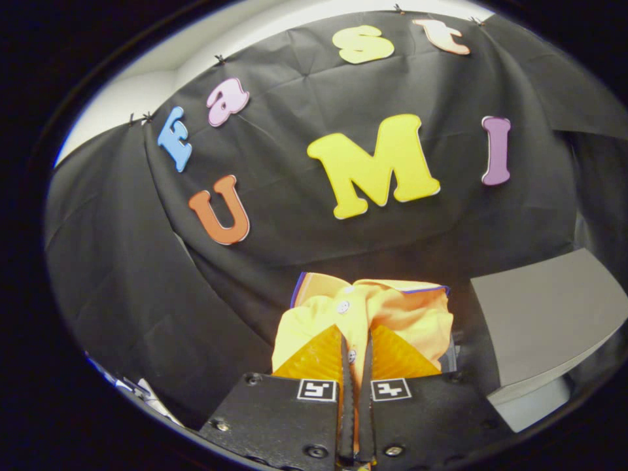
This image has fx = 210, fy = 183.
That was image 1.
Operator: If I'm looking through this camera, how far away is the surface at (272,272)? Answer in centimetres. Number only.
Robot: 91.8
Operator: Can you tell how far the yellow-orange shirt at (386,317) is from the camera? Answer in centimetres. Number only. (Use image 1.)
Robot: 12.7
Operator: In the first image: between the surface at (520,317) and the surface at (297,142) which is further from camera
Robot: surface at (297,142)
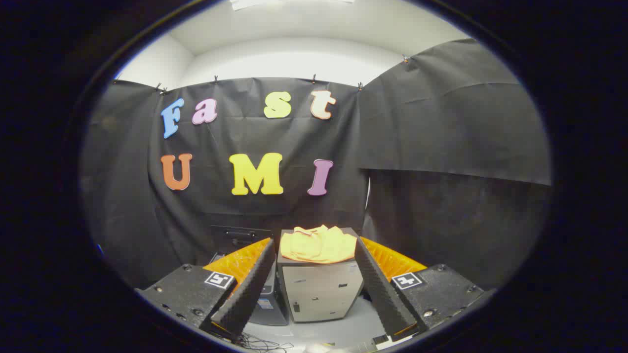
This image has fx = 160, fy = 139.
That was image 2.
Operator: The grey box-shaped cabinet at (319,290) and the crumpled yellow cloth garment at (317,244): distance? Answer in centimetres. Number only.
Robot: 27.4
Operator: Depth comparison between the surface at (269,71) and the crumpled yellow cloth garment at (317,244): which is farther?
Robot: surface at (269,71)
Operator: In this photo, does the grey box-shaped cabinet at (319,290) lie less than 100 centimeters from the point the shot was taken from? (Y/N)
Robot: Y.
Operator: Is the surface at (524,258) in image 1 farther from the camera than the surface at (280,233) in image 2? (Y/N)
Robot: N.
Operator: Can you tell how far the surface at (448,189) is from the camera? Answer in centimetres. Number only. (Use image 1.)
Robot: 56.6
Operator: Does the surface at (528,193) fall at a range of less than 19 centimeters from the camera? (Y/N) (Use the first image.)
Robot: N.
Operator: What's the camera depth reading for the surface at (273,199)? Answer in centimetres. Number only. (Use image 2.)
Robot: 106.4
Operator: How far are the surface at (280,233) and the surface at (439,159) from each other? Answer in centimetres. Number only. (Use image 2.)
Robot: 113.7
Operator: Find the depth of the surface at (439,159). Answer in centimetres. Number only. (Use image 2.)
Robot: 48.5
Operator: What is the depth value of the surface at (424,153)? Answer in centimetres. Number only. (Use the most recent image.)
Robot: 56.3
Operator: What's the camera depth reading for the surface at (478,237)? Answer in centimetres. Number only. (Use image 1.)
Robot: 61.1
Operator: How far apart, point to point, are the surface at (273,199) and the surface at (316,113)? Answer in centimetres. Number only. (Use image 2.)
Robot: 76.2
